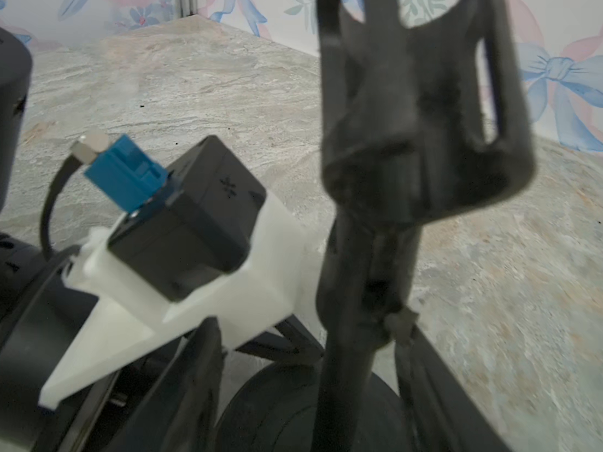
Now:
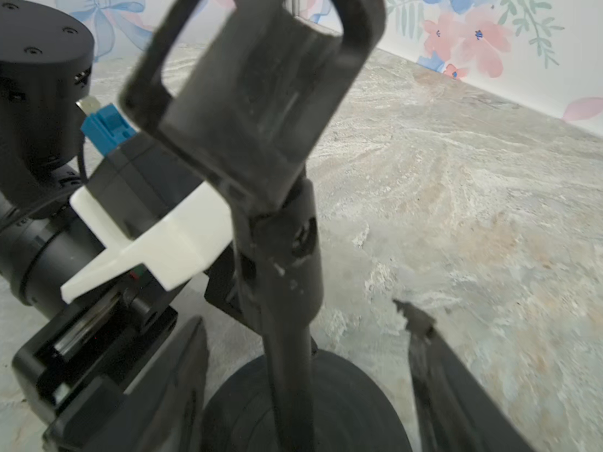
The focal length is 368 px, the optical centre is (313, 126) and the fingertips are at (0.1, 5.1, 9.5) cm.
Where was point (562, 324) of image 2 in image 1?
[510, 289]
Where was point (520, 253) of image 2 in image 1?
[463, 233]
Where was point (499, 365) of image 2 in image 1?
[475, 342]
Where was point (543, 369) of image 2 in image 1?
[508, 334]
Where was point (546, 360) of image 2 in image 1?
[508, 326]
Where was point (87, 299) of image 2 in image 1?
[79, 396]
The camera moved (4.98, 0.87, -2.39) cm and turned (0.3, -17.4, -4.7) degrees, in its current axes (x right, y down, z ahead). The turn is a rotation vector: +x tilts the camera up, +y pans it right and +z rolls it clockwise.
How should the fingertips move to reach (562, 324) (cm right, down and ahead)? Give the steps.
Match in image 1: (510, 289)
Lens distortion: small
Without the rotation = (510, 289) rotated by (-0.3, 17.4, 4.7) degrees = (669, 358)
Disparity in x = 669 - 562 = 107 px
Pixels from centre = 669 - 313 = 356 px
Depth = (focal length · move right - pixels from centre · move ahead) / disparity = (368 · 4.98 - 356 · (-2.39)) / 107 = (1832.64 - (-850.84)) / 107 = 2683.48 / 107 = 25.1 cm
Right of the camera ≈ 17.2 cm
Down from the camera ≈ 12.7 cm
From the fingertips = (right, down, depth) - fingertips = (17.2, 12.7, 25.1) - (0.1, 5.1, 9.5) = (17.1, 7.6, 15.6) cm
Would closing now pinch that exact spot? no
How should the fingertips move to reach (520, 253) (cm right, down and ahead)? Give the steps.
Match in image 1: (463, 233)
Lens distortion: small
Without the rotation = (463, 233) rotated by (-0.3, 17.4, 4.7) degrees = (605, 276)
Disparity in x = 605 - 520 = 85 px
Pixels from centre = 605 - 313 = 292 px
Depth = (focal length · move right - pixels from centre · move ahead) / disparity = (368 · 4.98 - 292 · (-2.39)) / 85 = (1832.64 - (-697.88)) / 85 = 2530.52 / 85 = 29.8 cm
Right of the camera ≈ 16.9 cm
Down from the camera ≈ 9.7 cm
From the fingertips = (right, down, depth) - fingertips = (16.9, 9.7, 29.8) - (0.1, 5.1, 9.5) = (16.8, 4.6, 20.3) cm
Would closing now pinch that exact spot? no
